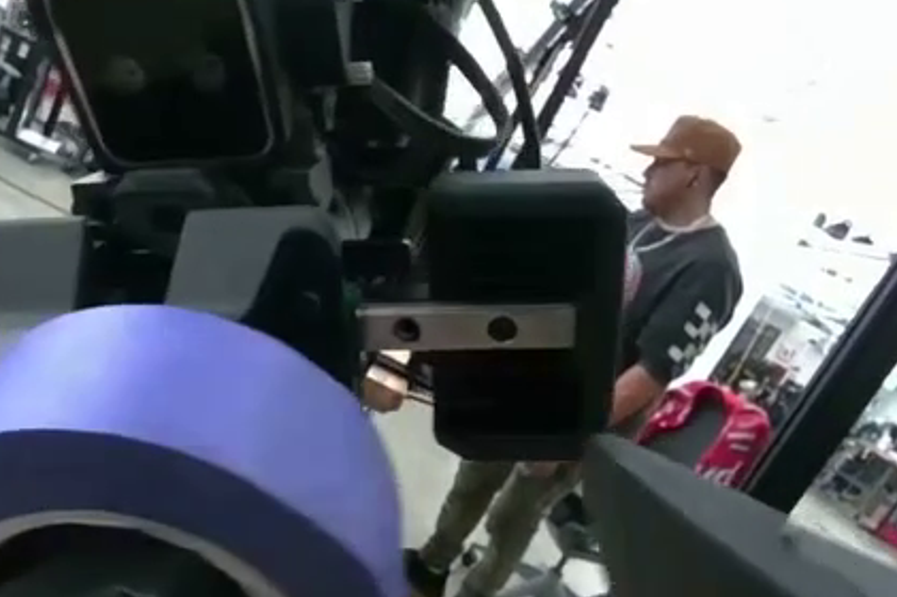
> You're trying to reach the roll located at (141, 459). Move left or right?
left
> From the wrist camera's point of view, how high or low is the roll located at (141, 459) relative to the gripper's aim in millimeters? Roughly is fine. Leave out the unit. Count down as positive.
-24
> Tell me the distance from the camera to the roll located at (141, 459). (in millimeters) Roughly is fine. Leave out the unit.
65
